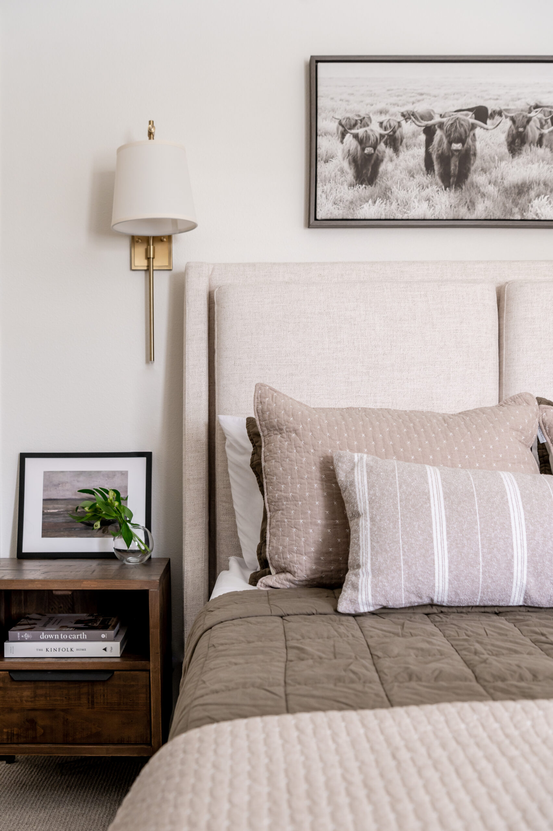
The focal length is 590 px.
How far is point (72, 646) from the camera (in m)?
1.489
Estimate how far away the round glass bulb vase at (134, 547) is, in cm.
165.7
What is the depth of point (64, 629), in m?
1.506
